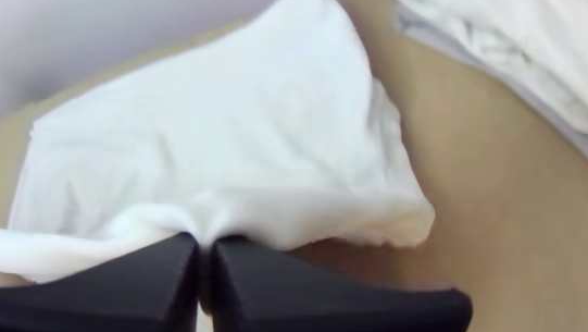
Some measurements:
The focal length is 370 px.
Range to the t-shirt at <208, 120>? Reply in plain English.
Looks like 42.2 cm.
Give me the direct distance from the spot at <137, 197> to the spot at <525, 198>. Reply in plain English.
40.6 cm
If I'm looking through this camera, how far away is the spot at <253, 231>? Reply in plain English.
Roughly 10.5 cm from the viewpoint.
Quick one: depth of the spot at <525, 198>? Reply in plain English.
That's 27.2 cm.
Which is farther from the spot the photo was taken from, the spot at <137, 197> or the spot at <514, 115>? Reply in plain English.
I think the spot at <137, 197>.
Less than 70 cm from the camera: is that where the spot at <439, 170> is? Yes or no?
yes
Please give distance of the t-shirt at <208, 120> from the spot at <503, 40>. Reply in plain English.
approx 32.8 cm
